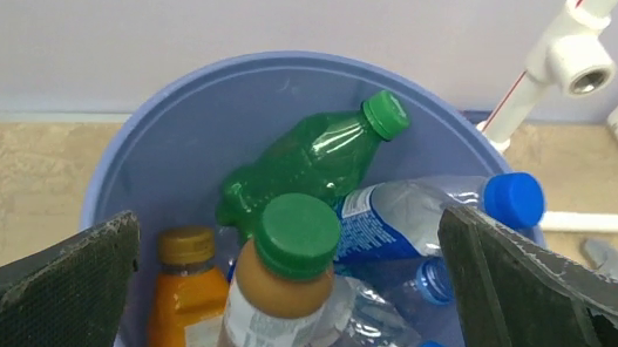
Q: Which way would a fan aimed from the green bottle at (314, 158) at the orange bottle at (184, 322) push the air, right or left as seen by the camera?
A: left
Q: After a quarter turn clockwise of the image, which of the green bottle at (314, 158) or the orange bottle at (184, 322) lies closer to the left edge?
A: the orange bottle
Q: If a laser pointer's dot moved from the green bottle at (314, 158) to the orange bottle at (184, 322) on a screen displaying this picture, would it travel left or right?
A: left
